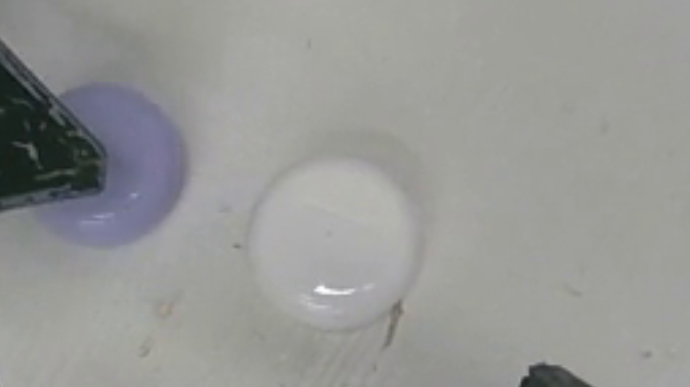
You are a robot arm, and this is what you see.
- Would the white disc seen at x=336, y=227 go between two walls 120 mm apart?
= Yes.
